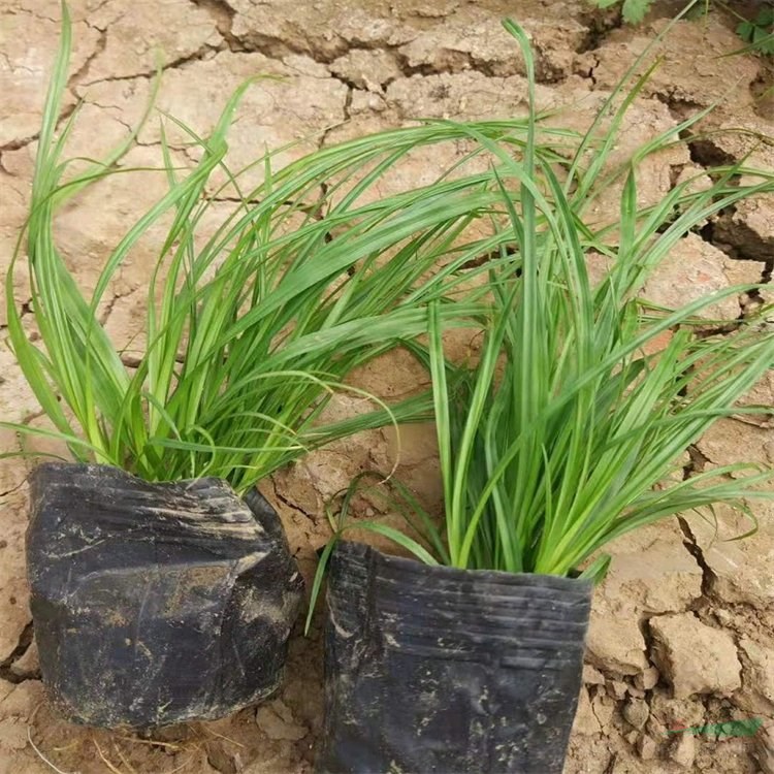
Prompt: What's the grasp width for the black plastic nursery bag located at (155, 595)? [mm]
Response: About 119mm

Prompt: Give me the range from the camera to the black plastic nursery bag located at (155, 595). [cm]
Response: About 59.2cm

